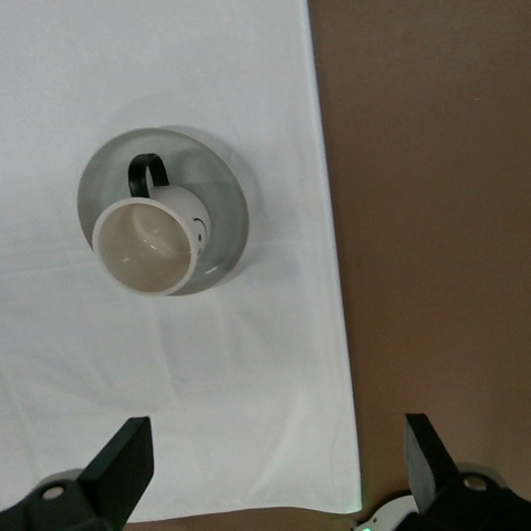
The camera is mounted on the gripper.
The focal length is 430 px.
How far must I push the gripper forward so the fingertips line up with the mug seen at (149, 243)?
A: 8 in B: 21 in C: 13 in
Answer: C
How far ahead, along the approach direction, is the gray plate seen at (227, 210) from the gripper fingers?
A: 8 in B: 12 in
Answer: B
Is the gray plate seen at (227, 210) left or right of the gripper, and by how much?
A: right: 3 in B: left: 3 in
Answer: B
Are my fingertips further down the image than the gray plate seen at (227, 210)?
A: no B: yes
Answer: B
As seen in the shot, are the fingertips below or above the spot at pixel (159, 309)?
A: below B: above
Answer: A
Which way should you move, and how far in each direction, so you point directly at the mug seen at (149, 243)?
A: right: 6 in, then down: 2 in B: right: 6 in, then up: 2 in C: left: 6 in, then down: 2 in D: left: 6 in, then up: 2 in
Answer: D
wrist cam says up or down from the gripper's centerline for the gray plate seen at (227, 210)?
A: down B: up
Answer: B
